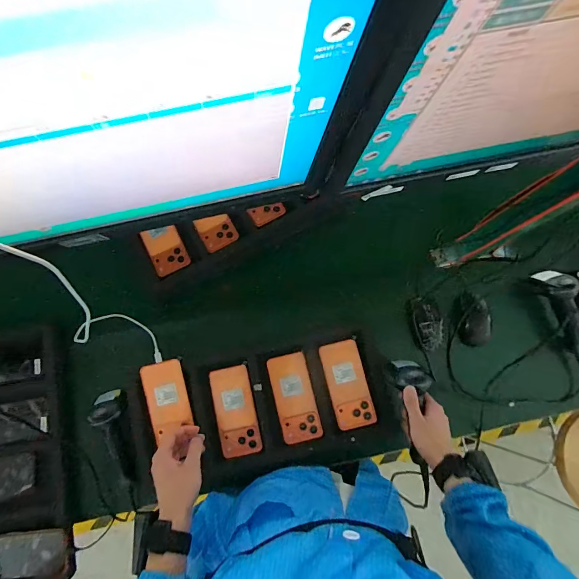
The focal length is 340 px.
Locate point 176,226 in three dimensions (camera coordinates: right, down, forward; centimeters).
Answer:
(-24.4, -13.5, 72.8)

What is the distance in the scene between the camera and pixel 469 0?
0.495 ft

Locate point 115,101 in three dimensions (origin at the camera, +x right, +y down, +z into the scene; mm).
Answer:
(-81, -88, 156)

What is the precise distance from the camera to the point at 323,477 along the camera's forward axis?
0.60 metres

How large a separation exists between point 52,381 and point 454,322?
884mm

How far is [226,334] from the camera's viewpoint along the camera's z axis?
0.71 meters

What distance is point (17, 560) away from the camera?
613 millimetres

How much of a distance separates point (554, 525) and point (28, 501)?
162.8 centimetres

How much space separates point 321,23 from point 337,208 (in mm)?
565

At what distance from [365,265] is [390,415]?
303mm

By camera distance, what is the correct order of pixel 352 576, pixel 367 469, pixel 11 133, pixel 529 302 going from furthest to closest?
1. pixel 529 302
2. pixel 367 469
3. pixel 352 576
4. pixel 11 133

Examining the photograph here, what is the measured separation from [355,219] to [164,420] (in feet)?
1.80

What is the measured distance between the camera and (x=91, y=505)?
2.160ft

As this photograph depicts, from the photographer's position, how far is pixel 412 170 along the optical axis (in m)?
0.33

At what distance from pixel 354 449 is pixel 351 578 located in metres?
0.33

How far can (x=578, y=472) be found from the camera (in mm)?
1017

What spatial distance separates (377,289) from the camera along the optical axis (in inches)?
29.14

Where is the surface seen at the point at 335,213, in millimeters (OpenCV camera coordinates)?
(91, -153, 698)

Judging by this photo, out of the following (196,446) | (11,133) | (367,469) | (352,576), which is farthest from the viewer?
(367,469)

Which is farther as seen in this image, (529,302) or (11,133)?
(529,302)

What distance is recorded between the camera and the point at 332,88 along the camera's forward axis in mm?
188

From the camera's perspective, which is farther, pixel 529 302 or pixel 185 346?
pixel 529 302

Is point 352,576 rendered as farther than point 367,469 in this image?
No
